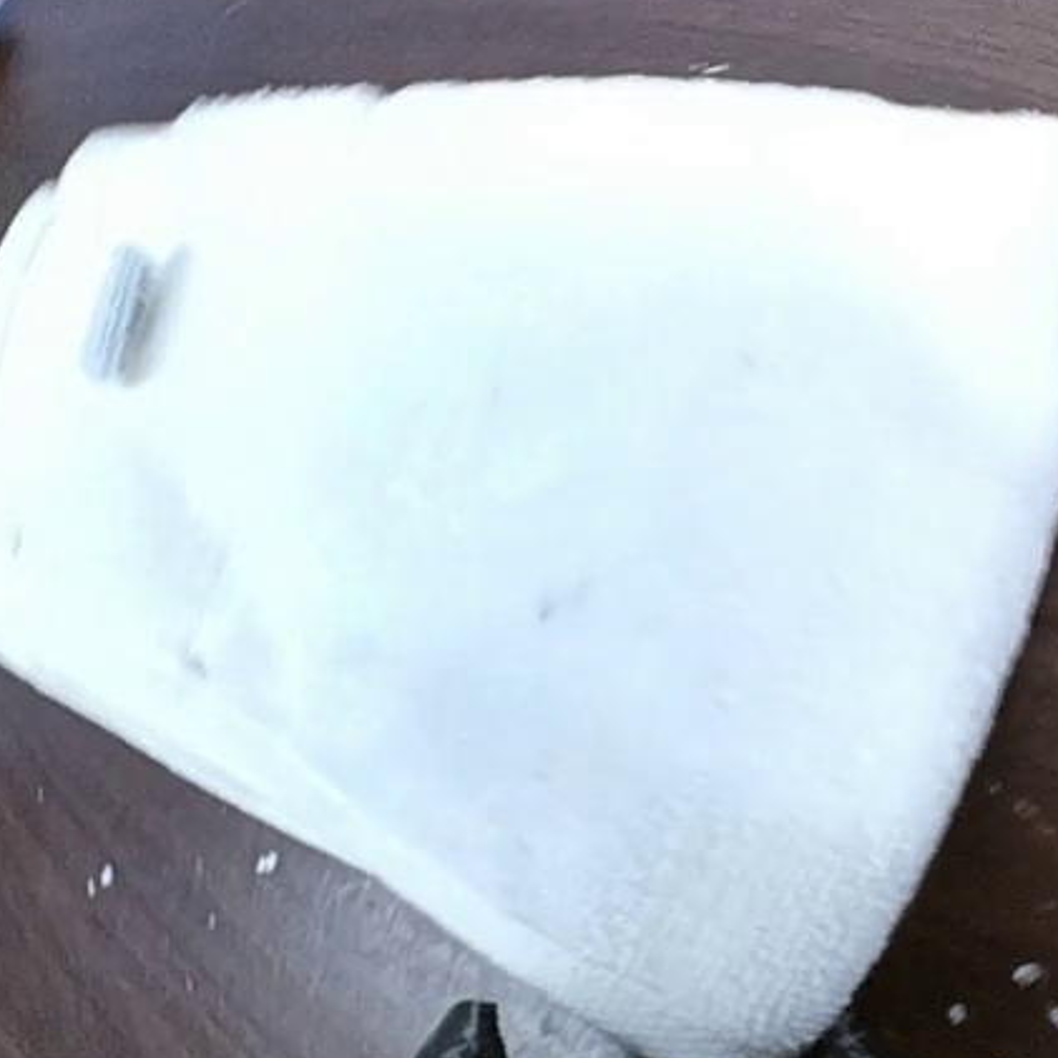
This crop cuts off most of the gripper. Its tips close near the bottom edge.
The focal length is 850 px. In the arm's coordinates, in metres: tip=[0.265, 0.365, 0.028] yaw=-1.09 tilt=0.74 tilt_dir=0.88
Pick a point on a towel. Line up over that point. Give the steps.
Towel: at (554, 513)
Spot straight below the gripper: (654, 1039)
Gap right in the picture ≈ -0.010 m
Gap up in the picture ≈ 0.066 m
Picture right, in the arm's axes = (cos(yaw), sin(yaw)) = (cos(-1.09), sin(-1.09)) = (0.462, -0.887)
Picture up, in the arm's axes = (-sin(yaw), cos(yaw)) = (0.887, 0.462)
Move = gap right × picture right + gap up × picture up = -0.010 × (0.462, -0.887) + 0.066 × (0.887, 0.462) = (0.054, 0.039) m
Target = tip + move = (0.265, 0.365) + (0.054, 0.039) = (0.319, 0.404) m
Distance to move = √(0.054² + 0.039²) = 0.067 m
Already lined up (within 0.02 m)? 0.067 ≥ 0.02, so no
